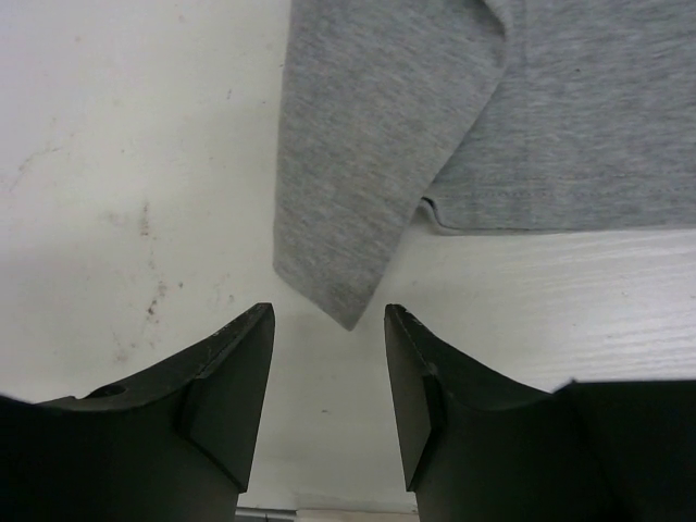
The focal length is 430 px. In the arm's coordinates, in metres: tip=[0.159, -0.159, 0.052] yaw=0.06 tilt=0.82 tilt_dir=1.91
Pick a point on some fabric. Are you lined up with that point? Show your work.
Fabric: at (511, 114)
Going straight down, the gripper lands at: (340, 304)
Offset right in the image ≈ 0.064 m
Offset up in the image ≈ 0.074 m
Image right, in the arm's axes = (cos(yaw), sin(yaw)) = (cos(0.06), sin(0.06)) = (0.998, 0.060)
Image up, in the arm's axes = (-sin(yaw), cos(yaw)) = (-0.060, 0.998)
Move = offset right × image right + offset up × image up = 0.064 × (0.998, 0.060) + 0.074 × (-0.060, 0.998) = (0.059, 0.078) m
New position = tip + move = (0.159, -0.159) + (0.059, 0.078) = (0.218, -0.081) m
Distance to move = √(0.059² + 0.078²) = 0.098 m
Lined up (within 0.02 m)? 0.098 ≥ 0.02, so no
